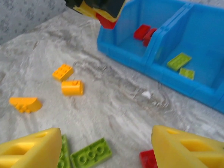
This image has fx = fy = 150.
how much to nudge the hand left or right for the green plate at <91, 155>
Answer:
Left: 2.4 cm.
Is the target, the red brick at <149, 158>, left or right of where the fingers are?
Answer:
Right.
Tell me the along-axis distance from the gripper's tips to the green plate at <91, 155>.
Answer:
9.9 cm.
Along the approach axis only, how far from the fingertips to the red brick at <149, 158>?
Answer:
8.6 cm.
